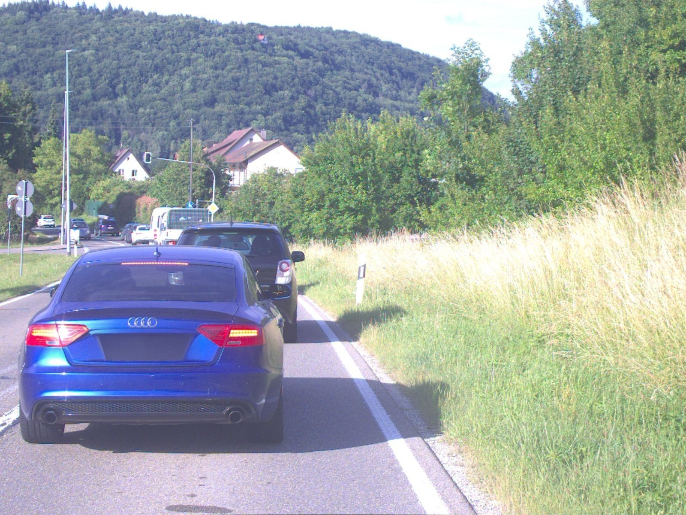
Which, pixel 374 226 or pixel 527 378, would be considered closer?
pixel 527 378

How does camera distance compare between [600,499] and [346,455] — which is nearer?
[600,499]

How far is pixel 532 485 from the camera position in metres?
8.15

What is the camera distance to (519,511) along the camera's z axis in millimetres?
7826

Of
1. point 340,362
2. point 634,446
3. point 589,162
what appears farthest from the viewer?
point 589,162

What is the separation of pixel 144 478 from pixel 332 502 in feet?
4.52

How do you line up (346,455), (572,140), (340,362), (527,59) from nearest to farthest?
1. (346,455)
2. (340,362)
3. (572,140)
4. (527,59)

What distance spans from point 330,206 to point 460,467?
196ft

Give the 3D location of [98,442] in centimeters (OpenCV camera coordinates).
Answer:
(-169, 127, 1015)

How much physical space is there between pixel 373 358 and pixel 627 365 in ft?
17.8

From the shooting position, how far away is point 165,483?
8.80m

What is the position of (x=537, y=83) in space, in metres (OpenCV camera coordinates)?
(5.44, -4.85, 41.23)

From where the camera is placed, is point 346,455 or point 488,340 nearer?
point 346,455

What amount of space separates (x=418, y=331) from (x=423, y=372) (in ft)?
12.7

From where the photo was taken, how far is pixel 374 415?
1204 centimetres

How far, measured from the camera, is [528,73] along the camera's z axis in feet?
137

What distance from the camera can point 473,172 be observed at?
4549 centimetres

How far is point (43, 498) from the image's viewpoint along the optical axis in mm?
8281

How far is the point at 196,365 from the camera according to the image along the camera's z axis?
930 cm

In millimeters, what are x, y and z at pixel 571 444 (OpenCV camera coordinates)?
(1437, 1165, 9250)

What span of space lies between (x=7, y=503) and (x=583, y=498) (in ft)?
10.4

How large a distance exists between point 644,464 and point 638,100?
2088 cm

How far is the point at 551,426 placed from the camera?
31.8 ft
